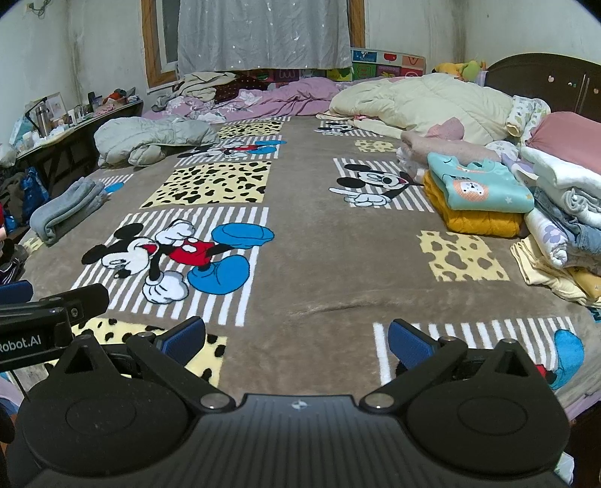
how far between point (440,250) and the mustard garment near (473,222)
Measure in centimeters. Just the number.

10.1

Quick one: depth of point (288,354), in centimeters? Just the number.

29.3

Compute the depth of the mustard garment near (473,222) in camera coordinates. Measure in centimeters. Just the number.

43.4

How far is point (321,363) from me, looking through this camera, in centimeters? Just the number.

28.2

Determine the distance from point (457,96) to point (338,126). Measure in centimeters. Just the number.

52.8

